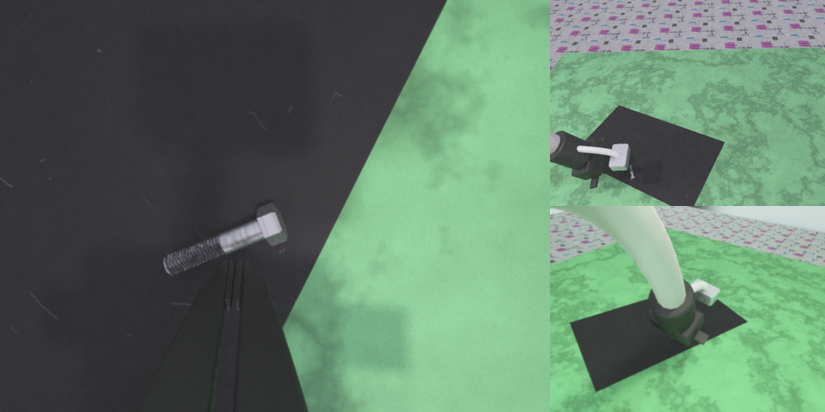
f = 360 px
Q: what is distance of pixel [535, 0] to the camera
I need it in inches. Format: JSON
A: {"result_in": 4.8}
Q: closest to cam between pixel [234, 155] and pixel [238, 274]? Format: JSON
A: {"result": "pixel [238, 274]"}
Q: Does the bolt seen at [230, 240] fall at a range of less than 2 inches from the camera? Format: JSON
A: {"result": false}
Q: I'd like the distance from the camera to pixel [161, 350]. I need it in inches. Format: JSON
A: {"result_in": 5.6}
